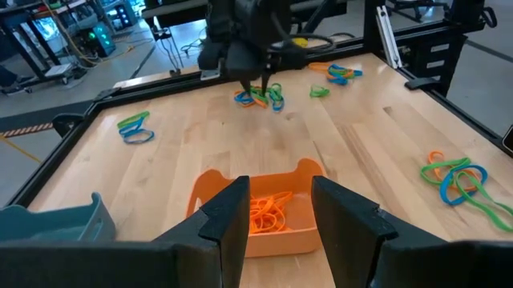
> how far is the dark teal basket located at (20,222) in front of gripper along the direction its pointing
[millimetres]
Approx. 195 millimetres.
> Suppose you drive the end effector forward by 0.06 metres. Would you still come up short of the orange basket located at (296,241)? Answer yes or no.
Yes.
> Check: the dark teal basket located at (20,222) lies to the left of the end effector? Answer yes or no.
Yes.
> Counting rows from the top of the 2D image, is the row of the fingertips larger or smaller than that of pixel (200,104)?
The row number is larger for the fingertips.
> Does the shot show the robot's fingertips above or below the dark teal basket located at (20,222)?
The robot's fingertips appear above the dark teal basket located at (20,222) in the shot.
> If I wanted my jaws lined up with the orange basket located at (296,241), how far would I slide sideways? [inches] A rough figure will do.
Estimate: 1 inch right.
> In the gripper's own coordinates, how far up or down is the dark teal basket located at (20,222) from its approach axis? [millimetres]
It's 161 millimetres down in the gripper's frame.
